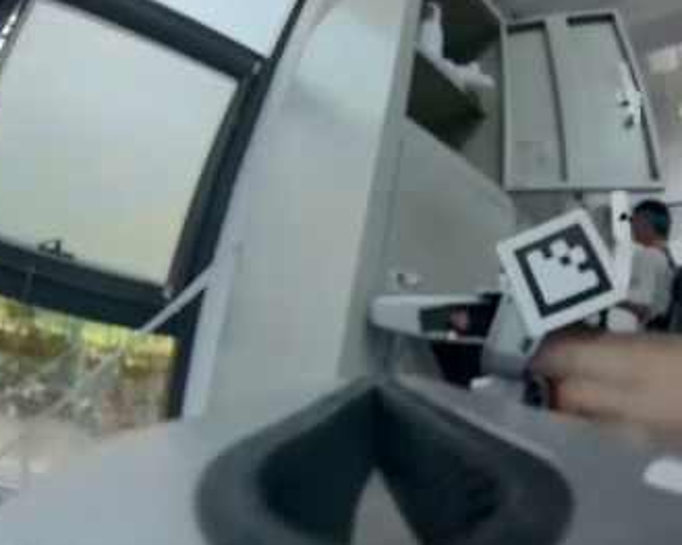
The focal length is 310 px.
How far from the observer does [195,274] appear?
83.7 cm

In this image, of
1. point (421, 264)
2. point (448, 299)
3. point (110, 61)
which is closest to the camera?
point (448, 299)

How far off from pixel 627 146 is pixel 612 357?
16.86 inches

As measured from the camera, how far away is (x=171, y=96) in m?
0.85

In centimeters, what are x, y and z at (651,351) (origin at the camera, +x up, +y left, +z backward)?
(-5.7, -19.1, -14.2)

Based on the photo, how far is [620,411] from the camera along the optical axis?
149mm

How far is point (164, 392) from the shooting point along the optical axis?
843 millimetres

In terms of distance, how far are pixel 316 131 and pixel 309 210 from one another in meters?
0.14

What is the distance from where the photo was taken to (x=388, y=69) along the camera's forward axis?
1.035 feet

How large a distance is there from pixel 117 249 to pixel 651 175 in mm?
1228

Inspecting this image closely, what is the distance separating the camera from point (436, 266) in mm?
352

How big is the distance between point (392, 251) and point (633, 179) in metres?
0.41

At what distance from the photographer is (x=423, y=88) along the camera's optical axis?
49.9 cm

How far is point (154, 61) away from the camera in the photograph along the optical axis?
0.80 metres

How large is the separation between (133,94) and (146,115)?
0.08 metres

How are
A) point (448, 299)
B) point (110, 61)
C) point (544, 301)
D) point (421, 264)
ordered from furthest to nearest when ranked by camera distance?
1. point (110, 61)
2. point (421, 264)
3. point (448, 299)
4. point (544, 301)

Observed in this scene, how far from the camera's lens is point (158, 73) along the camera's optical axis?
0.82m

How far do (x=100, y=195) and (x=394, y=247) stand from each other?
35.80 inches

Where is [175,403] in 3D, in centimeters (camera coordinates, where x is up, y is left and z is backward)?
(-36.5, 45.3, -80.2)

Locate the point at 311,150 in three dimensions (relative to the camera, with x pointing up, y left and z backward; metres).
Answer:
(0.179, 0.045, -0.437)

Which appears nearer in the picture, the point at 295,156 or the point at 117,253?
the point at 295,156

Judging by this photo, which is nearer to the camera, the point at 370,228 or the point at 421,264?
the point at 370,228

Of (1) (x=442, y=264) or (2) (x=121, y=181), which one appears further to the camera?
(2) (x=121, y=181)
